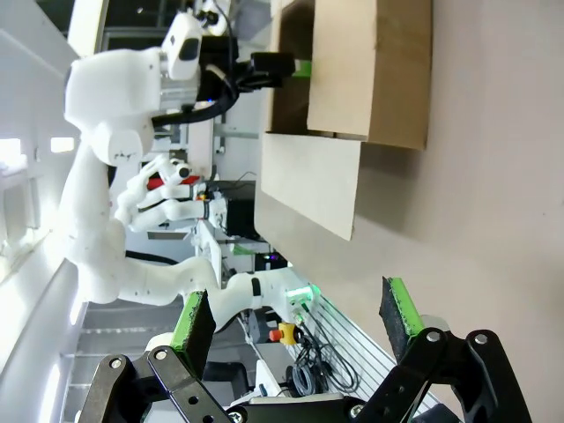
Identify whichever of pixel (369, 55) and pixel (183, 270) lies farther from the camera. pixel (183, 270)
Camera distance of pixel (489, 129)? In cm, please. 29.3 centimetres
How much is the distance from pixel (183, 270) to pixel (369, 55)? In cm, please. 72.9 centimetres
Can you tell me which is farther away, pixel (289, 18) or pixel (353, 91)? pixel (289, 18)
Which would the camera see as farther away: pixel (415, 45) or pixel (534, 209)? pixel (415, 45)
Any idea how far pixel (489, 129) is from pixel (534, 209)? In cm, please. 10.3 centimetres
